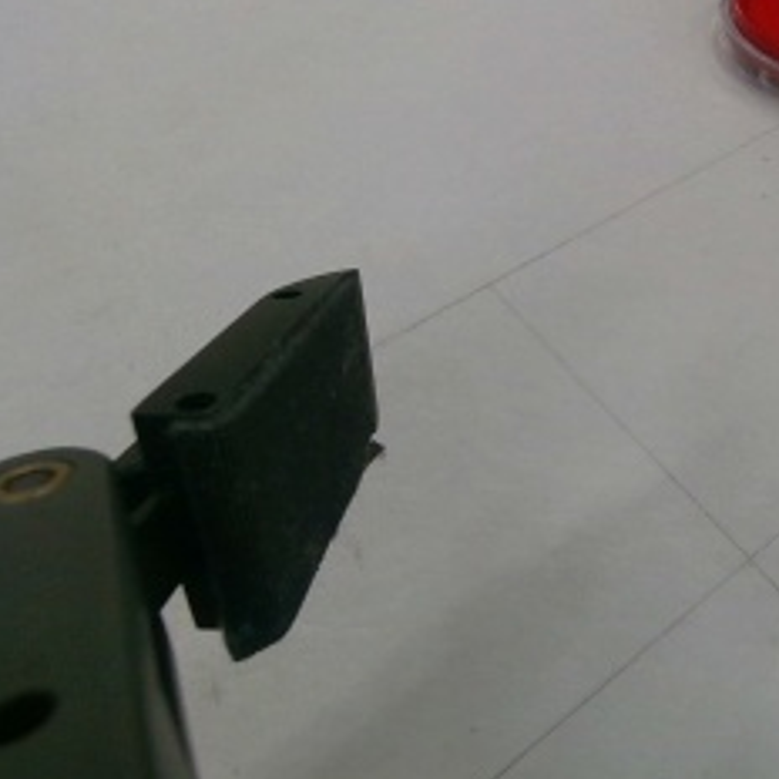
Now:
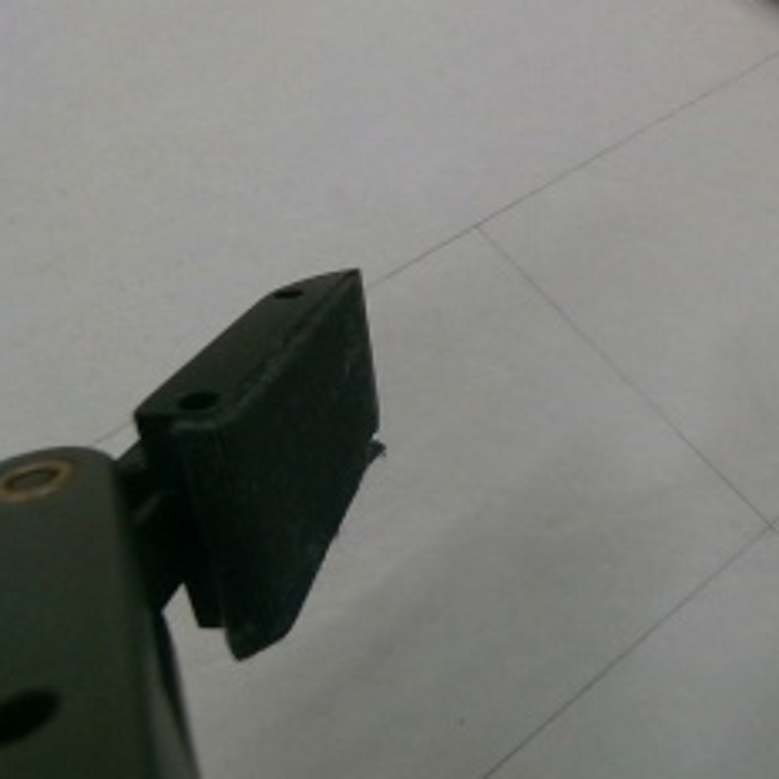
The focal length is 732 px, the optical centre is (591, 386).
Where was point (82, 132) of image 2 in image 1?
[131, 191]
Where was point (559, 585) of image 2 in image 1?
[560, 610]
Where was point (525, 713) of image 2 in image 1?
[529, 724]
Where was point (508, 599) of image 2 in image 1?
[515, 621]
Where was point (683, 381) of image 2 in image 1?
[673, 428]
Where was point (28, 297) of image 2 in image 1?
[81, 340]
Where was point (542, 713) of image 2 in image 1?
[544, 724]
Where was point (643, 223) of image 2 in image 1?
[638, 285]
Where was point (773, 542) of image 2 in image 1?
[753, 574]
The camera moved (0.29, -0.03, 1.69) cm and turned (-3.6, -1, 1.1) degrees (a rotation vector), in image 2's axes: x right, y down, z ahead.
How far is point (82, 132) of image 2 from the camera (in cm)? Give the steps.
In image 1: (131, 191)
Lens distortion: small
Corrected for the turn = (131, 191) rotated by (3.6, 1, -1.1) degrees = (136, 152)
Shift in x = 136 − 82 = 54 px
Pixels from centre = 136 − 591 = -455 px
Depth = (focal length × move right − pixels from centre × move ahead) ÷ shift = (732 × 0.29 − (-455) × 1.69) ÷ 54 = (212.28 − (-768.95)) ÷ 54 = 981.23 ÷ 54 = 18.2 cm
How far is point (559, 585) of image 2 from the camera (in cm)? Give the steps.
In image 1: (560, 610)
Lens distortion: small
Corrected for the turn = (560, 610) rotated by (3.6, 1, -1.1) degrees = (577, 561)
Shift in y = 561 − 585 = -24 px
Pixels from centre = 561 − 386 = 175 px
Depth = (focal length × move down − pixels from centre × move ahead) ÷ shift = (732 × (-0.03) − 175 × 1.69) ÷ (-24) = (-21.96 − 295.75) ÷ (-24) = -317.71 ÷ (-24) = 13.2 cm
